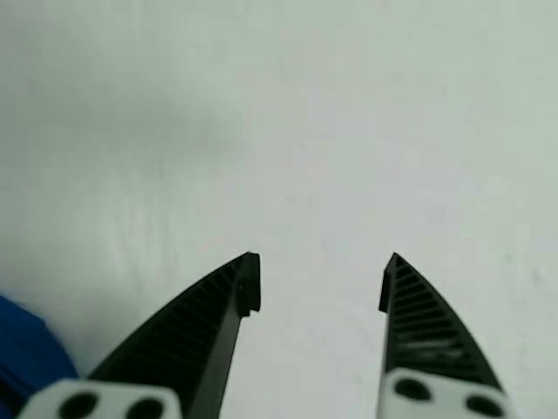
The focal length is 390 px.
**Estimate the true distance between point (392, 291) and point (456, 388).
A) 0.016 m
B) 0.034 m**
B

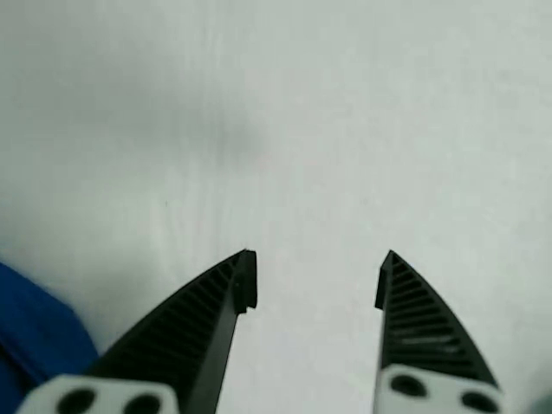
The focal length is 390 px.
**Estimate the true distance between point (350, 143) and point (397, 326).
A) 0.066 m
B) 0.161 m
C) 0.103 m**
C

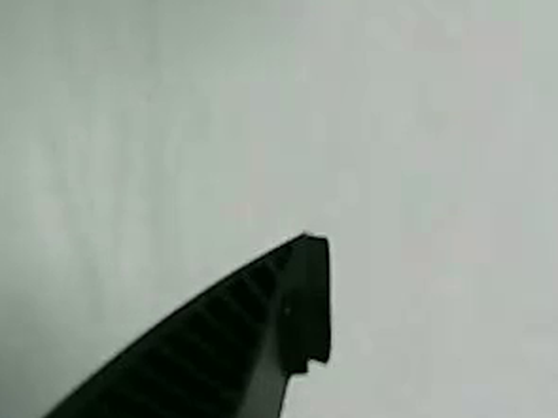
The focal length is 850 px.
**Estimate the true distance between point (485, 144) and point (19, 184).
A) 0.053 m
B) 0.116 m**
B

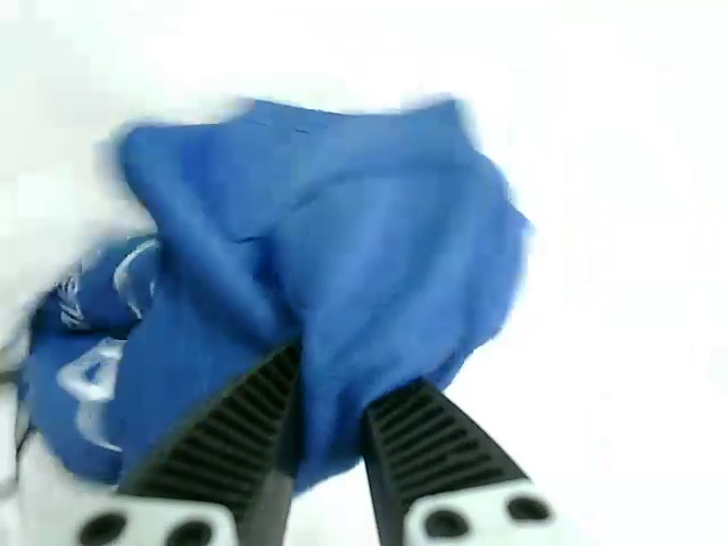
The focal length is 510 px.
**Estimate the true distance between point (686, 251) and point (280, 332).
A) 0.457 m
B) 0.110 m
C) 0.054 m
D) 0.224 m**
D

